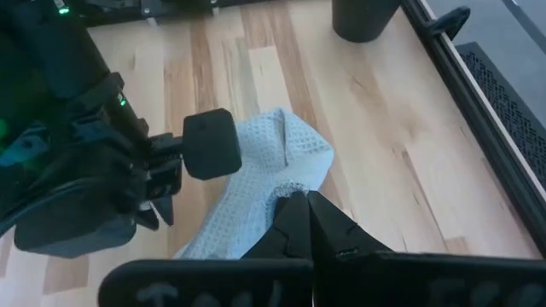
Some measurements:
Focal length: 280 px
Compute the depth of the spot at pixel x=483, y=130 in camera coordinates. -> Approx. 34.6 cm.
Kindly provide the distance between the spot at pixel x=185, y=119 and the spot at pixel x=79, y=246. -> Approx. 11.3 cm.
what is distance between the spot at pixel x=493, y=30 and the spot at pixel x=69, y=126 -> Approx. 213.7 cm.
Estimate depth: the spot at pixel x=69, y=126. -> Approx. 15.5 cm.
